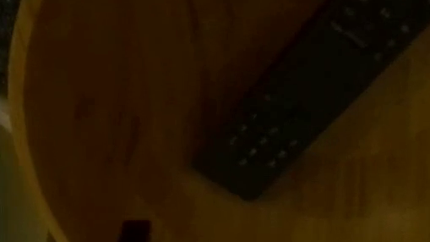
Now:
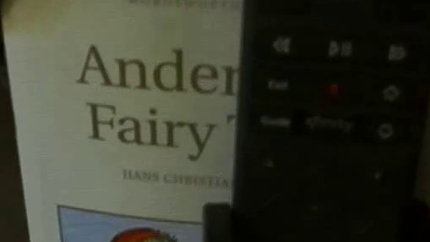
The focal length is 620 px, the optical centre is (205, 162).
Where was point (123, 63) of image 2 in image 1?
out of view
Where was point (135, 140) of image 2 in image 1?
out of view
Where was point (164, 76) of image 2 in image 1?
out of view
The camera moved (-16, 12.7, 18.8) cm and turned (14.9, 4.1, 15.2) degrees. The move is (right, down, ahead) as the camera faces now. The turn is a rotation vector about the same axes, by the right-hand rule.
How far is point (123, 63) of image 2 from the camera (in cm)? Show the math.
Same point in image 1: out of view, so can't triangulate
Depth by eye ≈ 16.8 cm
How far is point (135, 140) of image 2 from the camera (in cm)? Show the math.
Same point in image 1: out of view, so can't triangulate
Depth by eye ≈ 17.7 cm
